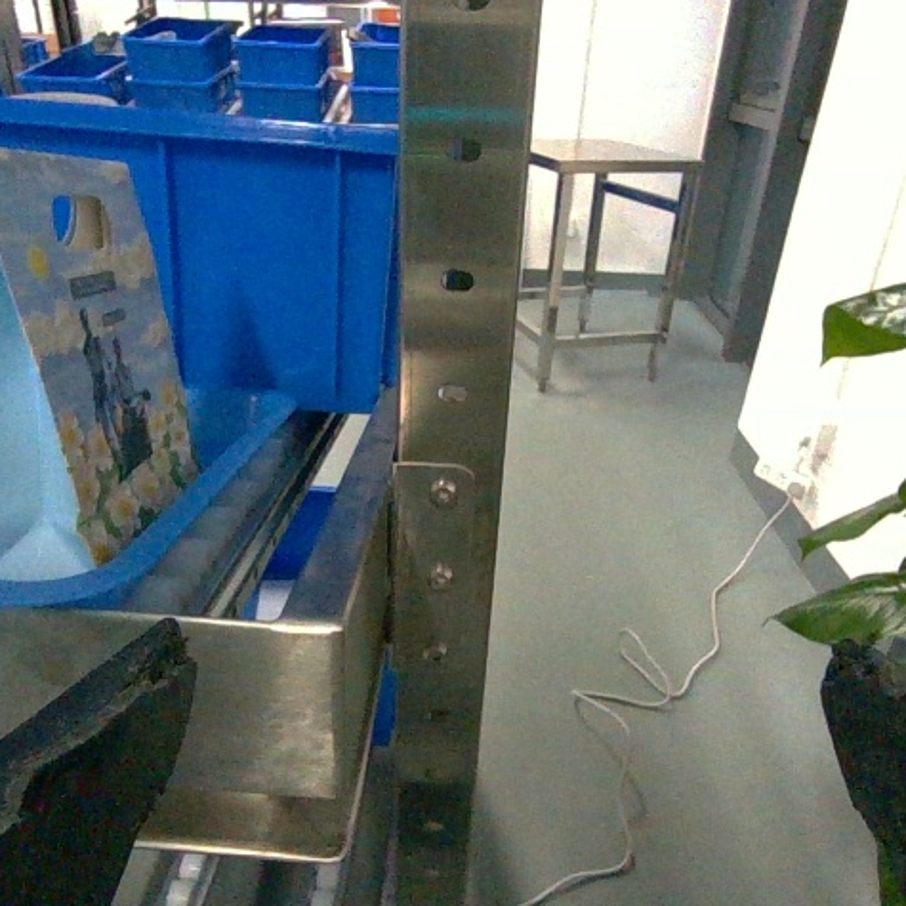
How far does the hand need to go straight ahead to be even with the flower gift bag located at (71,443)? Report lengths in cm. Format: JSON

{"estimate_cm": 15.5}

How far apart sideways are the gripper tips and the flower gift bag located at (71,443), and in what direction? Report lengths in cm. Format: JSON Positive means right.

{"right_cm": -13.9}

